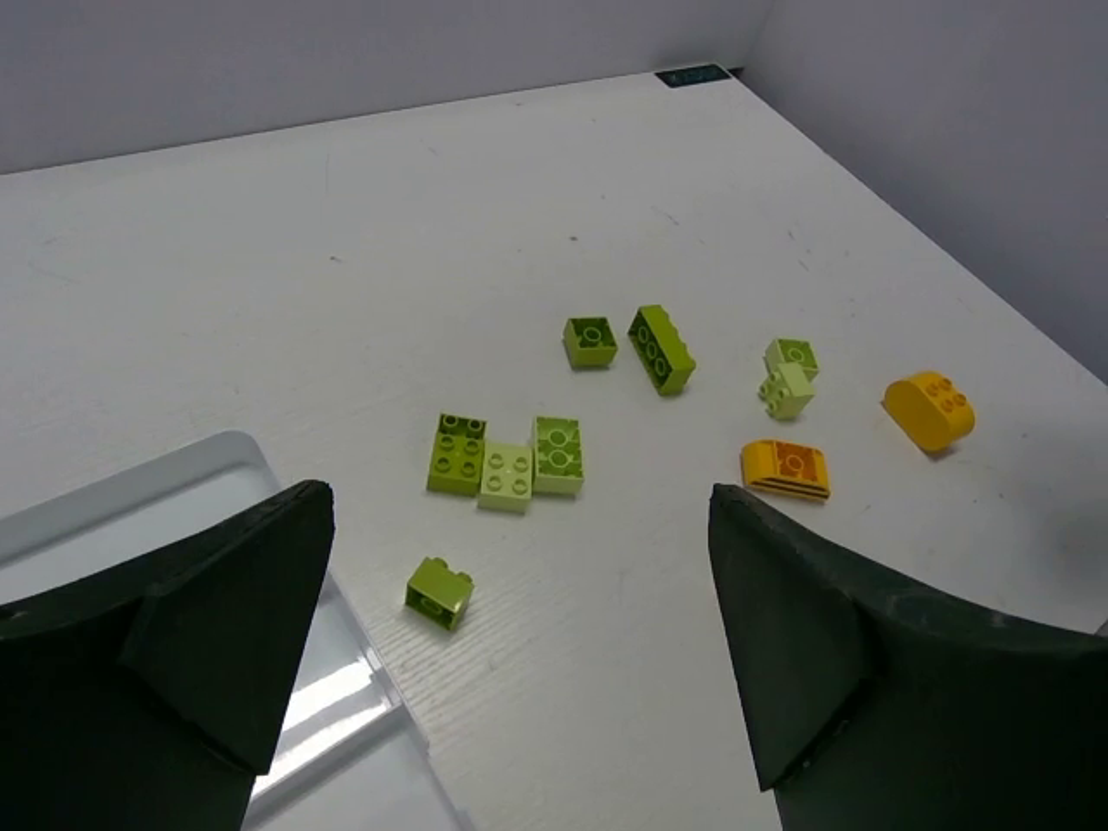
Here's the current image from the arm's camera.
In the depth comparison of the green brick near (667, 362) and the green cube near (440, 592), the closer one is the green cube.
